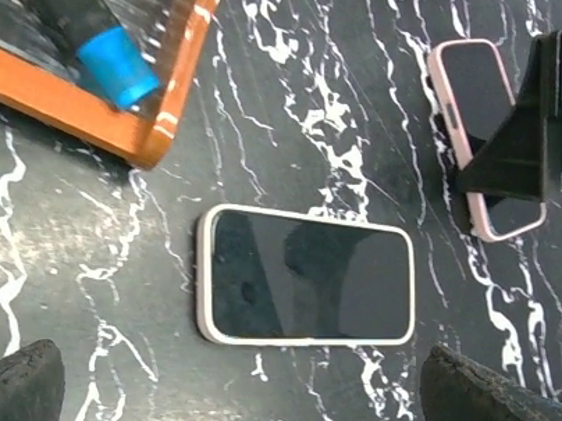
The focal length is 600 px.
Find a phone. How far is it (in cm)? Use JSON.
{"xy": [306, 277], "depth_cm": 34.8}
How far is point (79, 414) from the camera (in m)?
0.285
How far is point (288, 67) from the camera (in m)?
0.373
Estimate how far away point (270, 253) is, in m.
0.336
